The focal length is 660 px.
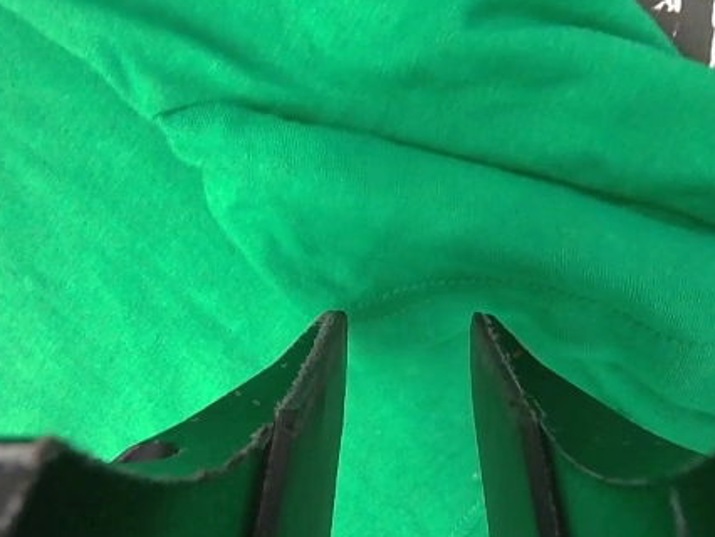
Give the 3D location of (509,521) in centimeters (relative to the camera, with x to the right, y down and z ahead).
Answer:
(2.1, 3.6, 9.2)

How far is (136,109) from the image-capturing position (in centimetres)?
16.0

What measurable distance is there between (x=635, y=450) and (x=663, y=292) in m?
0.07

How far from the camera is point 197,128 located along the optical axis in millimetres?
140

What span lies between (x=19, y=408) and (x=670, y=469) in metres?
0.18

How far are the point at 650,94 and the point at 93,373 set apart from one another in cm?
15.5

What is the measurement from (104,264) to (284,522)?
11.2 centimetres

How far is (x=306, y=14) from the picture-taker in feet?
0.46

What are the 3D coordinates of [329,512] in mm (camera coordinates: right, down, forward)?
(-5, 44, 121)

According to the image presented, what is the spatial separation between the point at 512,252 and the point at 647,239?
2.9cm

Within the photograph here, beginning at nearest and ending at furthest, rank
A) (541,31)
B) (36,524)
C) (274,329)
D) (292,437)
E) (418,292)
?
(36,524) → (292,437) → (541,31) → (418,292) → (274,329)

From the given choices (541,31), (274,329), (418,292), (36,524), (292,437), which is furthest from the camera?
(274,329)

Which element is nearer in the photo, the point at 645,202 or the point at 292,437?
the point at 292,437

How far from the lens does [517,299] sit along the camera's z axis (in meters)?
0.15

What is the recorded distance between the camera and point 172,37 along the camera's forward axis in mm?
142

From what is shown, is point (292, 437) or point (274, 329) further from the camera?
point (274, 329)

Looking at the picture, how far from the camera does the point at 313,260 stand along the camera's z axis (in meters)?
0.15

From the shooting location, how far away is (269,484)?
0.07m

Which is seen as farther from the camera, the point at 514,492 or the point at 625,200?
the point at 625,200

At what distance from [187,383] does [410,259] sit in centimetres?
7.4

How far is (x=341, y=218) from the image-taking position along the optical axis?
140mm

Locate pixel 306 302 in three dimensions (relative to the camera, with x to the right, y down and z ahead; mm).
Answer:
(-12, 8, 160)

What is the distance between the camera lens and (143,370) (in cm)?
18.0
